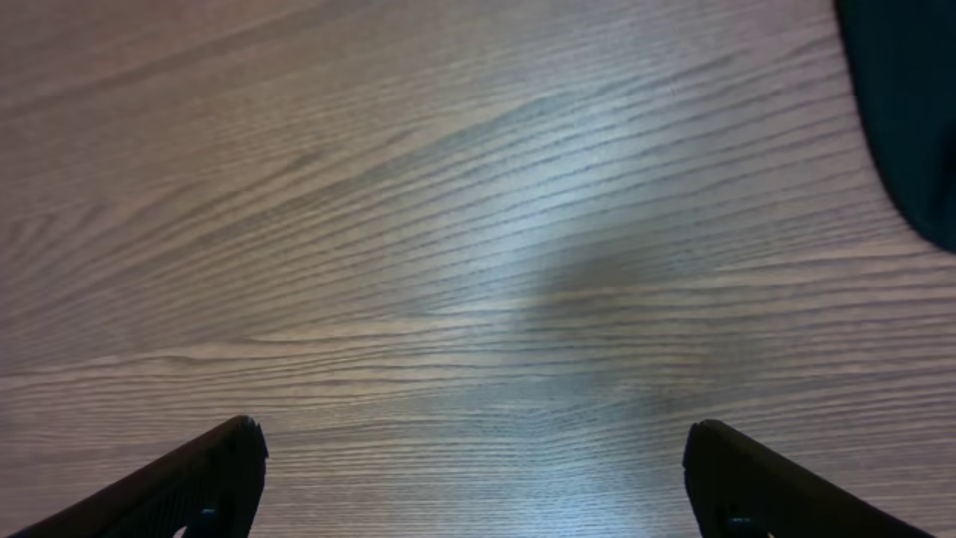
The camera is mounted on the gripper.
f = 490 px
Measured only along the gripper's pointing direction, how far away from the fingertips is the black garment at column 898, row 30? Tell me briefly.
=> Close to 0.205 m.
Is the black garment right of the gripper or left of it? Tell me briefly.
=> Right, as far as I can tell.
